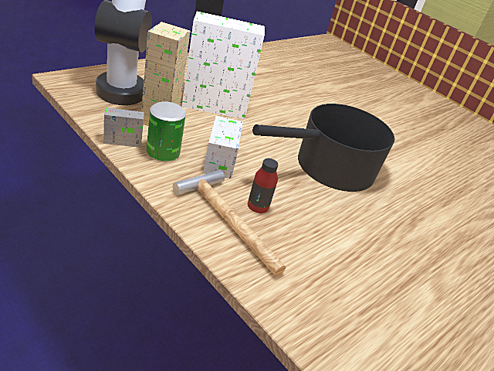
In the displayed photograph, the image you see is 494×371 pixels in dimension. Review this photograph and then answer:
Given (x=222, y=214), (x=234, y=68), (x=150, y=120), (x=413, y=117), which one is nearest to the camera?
(x=222, y=214)

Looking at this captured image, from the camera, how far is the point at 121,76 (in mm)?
1138

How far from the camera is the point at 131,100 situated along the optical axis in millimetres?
1160

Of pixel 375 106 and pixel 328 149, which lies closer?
pixel 328 149

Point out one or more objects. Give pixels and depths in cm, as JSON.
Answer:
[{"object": "box", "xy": [164, 66], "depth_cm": 101.3}]

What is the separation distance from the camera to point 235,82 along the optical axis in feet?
3.827

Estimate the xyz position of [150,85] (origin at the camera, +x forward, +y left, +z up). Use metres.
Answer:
(1.049, 0.214, 0.223)

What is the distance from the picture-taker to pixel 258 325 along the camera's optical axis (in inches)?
29.35

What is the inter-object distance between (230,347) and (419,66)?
1158 mm

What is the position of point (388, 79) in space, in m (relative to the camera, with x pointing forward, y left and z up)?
(1.653, -0.497, 0.370)

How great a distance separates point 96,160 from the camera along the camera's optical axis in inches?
81.13

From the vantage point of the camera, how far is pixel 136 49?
3.571 ft

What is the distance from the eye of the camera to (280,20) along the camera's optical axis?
4055 mm

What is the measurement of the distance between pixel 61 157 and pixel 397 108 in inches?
54.70

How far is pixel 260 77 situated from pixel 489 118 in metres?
0.767

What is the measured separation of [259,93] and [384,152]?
1.537 feet

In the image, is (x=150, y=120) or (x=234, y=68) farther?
(x=234, y=68)

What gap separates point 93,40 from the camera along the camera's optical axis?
2988 millimetres
